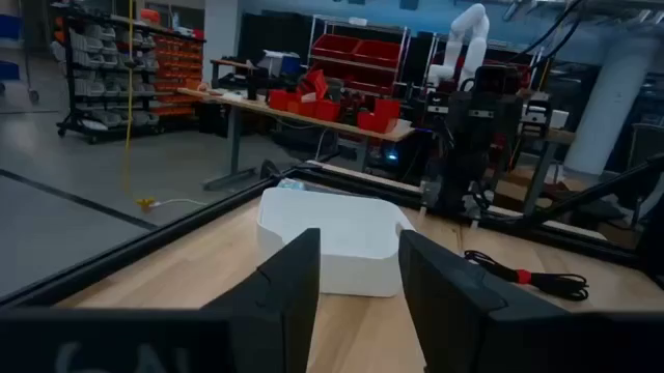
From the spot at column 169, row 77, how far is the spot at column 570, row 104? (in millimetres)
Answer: 5159mm
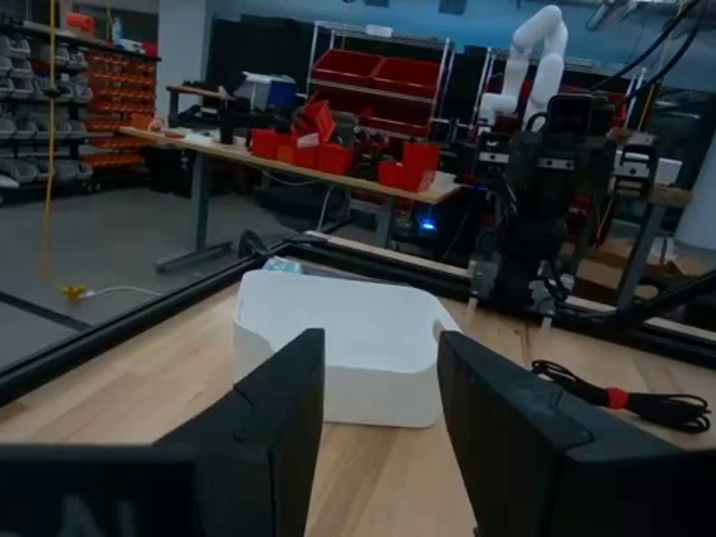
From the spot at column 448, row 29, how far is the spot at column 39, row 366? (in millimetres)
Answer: 4116mm
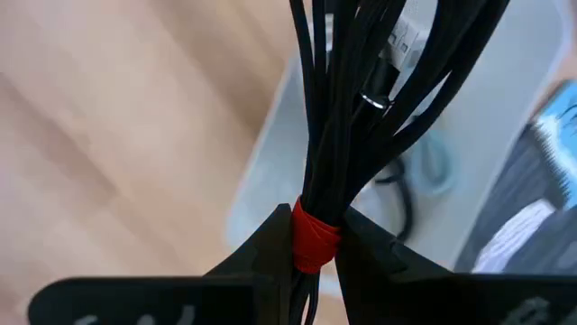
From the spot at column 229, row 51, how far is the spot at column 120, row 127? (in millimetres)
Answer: 99mm
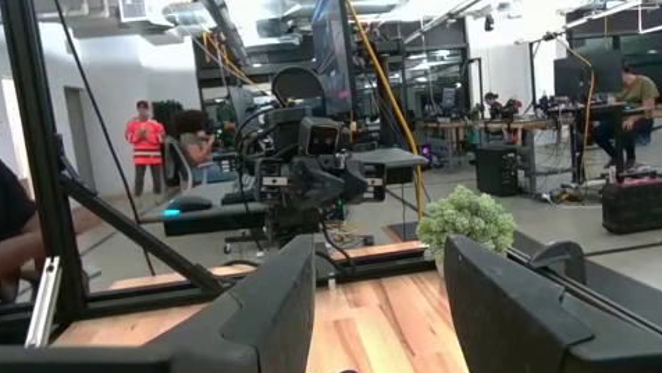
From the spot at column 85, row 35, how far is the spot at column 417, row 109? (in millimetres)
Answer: 3770mm
